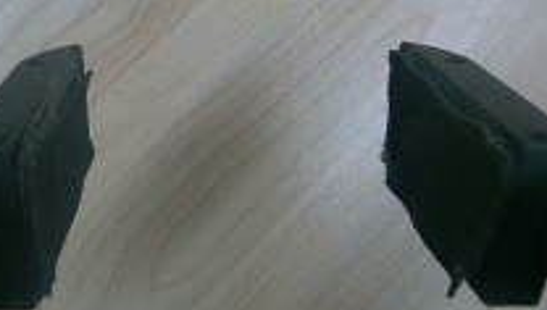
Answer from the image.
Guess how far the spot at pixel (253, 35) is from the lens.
15.6 cm

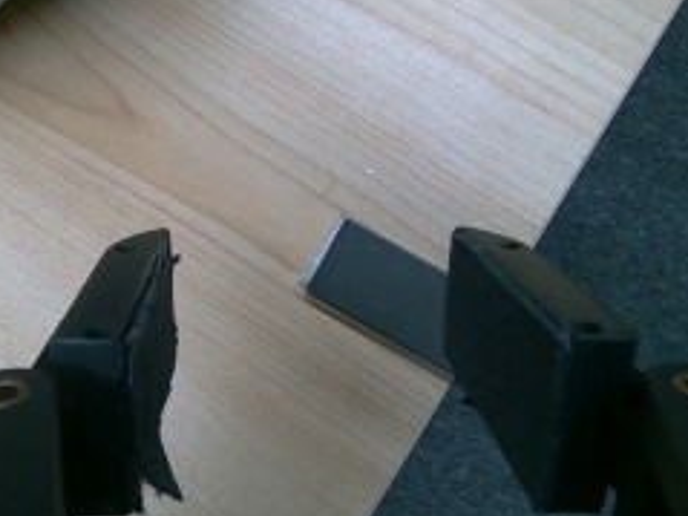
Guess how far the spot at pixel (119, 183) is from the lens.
14.8 cm

